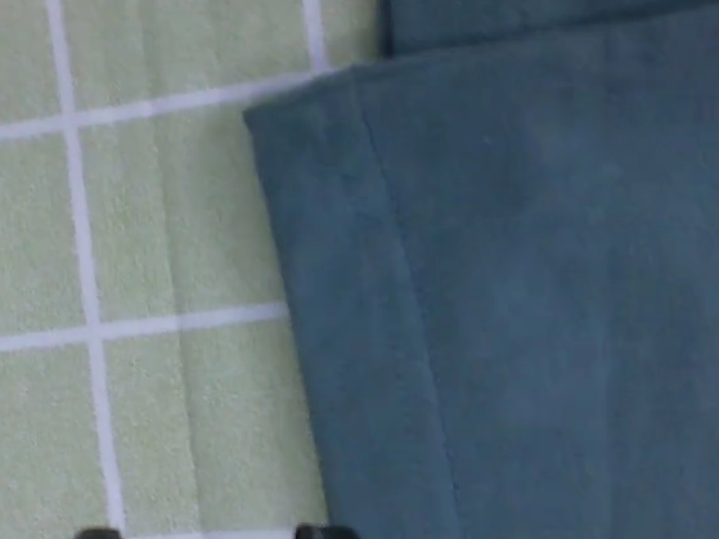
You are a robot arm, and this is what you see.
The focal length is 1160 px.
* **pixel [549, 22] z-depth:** 20.0 cm
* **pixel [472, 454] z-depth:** 19.7 cm
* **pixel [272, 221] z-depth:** 20.4 cm
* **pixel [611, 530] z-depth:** 19.3 cm
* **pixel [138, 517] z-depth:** 20.5 cm
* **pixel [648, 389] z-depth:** 19.4 cm
